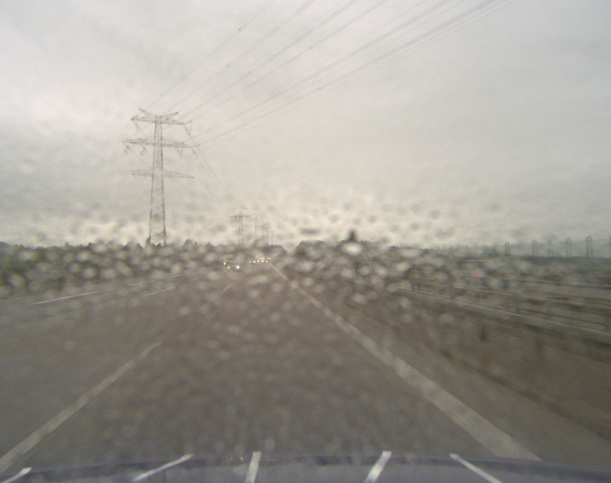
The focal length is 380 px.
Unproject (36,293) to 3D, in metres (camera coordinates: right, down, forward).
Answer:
(-16.25, 3.10, 21.04)

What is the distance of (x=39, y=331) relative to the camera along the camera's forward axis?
924cm

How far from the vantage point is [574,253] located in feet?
114

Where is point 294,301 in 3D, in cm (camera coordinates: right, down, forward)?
(-60, 252, 1596)

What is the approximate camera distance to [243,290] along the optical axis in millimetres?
20244

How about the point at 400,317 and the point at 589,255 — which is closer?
the point at 400,317

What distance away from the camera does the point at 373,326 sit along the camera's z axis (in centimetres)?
984

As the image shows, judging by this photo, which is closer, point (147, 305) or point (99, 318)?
point (99, 318)

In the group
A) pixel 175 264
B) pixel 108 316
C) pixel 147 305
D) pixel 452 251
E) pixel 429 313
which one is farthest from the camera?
pixel 175 264

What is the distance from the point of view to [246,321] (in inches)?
418

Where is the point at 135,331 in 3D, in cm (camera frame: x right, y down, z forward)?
(-441, 228, 924)

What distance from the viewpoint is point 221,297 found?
670 inches

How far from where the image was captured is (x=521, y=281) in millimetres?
14173

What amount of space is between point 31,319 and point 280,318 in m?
7.96

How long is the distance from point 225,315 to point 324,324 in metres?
3.40

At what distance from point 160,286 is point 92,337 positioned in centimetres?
1799

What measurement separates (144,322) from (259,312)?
11.2 feet

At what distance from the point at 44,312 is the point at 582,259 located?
37458mm

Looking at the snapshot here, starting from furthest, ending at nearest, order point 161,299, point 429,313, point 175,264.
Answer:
point 175,264
point 161,299
point 429,313

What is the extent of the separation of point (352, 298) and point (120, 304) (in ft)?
31.6

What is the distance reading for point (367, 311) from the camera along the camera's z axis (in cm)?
1207

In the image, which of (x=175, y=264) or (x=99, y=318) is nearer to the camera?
(x=99, y=318)

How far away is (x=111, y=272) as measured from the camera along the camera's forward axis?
119 feet
